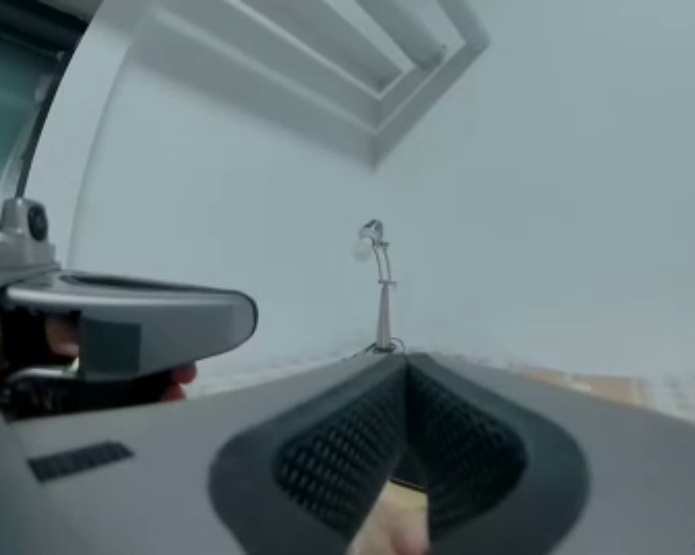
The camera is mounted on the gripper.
For this image, determine the depth of the spot at pixel [468, 348].
a. 93.5 centimeters
b. 181.7 centimeters
Answer: a
For this image, determine the depth of the spot at pixel [243, 1].
a. 138.5 centimeters
b. 253.3 centimeters
c. 41.4 centimeters
d. 75.7 centimeters
Answer: d
For this image, determine the depth of the spot at pixel [507, 259].
a. 206.0 centimeters
b. 84.5 centimeters
c. 131.9 centimeters
Answer: b
For this image, determine the depth of the spot at pixel [557, 96].
a. 44.1 centimeters
b. 70.1 centimeters
c. 111.5 centimeters
Answer: b
For this image, determine the depth of the spot at pixel [660, 79].
a. 47.6 centimeters
b. 163.0 centimeters
c. 25.8 centimeters
d. 88.1 centimeters
Answer: a
For this image, determine the depth of the spot at pixel [542, 237].
a. 141.2 centimeters
b. 76.8 centimeters
Answer: b
Give me the range from the camera to the spot at pixel [516, 392].
a. 7.3 centimeters
b. 13.6 centimeters
Answer: a
